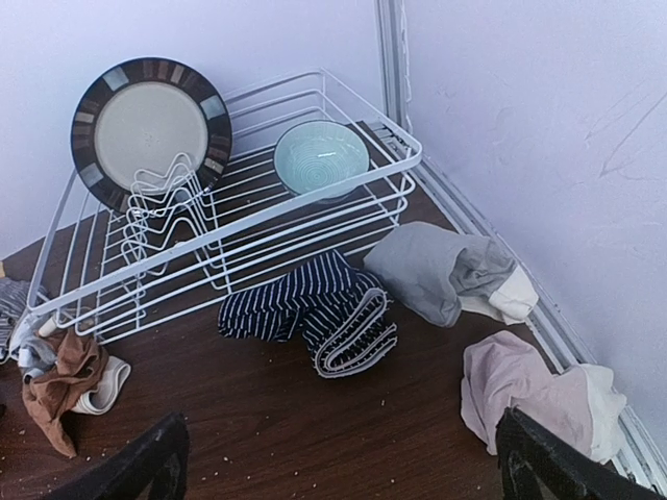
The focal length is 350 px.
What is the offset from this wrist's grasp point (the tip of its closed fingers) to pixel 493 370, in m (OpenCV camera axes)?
(0.106, 0.030, 0.127)

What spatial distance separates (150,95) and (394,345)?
40.4 centimetres

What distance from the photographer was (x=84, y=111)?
347 mm

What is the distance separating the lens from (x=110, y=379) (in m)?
0.295

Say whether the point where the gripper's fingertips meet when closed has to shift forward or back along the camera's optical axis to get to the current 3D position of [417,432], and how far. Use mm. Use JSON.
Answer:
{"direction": "forward", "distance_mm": 158}

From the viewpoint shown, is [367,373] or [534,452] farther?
[367,373]

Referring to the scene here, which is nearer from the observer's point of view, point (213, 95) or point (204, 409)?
point (204, 409)

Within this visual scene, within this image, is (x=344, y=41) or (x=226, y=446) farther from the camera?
(x=344, y=41)

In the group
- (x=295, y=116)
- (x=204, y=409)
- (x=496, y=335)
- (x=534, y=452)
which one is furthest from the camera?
(x=295, y=116)

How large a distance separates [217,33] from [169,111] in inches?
5.51

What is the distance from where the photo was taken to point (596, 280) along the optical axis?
0.271 m

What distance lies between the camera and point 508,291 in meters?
0.279

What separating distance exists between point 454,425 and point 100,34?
0.624 m

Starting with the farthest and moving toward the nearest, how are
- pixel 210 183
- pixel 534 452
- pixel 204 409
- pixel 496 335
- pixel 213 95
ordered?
pixel 210 183
pixel 213 95
pixel 204 409
pixel 496 335
pixel 534 452

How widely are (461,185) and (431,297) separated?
241mm

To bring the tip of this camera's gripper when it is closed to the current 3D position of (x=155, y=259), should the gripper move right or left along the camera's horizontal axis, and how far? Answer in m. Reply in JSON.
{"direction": "left", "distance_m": 0.147}

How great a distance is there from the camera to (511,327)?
300 millimetres

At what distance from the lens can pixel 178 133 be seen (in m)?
0.420

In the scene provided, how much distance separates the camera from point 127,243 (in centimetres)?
43.7

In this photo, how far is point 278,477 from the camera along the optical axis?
0.778 ft

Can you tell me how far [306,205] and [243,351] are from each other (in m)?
0.194

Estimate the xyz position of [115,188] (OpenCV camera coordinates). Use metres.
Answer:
(-0.309, -0.083, 0.421)

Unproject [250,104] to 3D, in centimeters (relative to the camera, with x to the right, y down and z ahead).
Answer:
(-13.5, -22.1, 50.6)

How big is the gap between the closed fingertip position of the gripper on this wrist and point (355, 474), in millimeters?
185

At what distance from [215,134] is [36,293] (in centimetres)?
29.3

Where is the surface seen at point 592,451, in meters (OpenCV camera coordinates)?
(0.194, 0.155, 0.190)

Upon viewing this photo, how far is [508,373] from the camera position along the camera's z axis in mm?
210
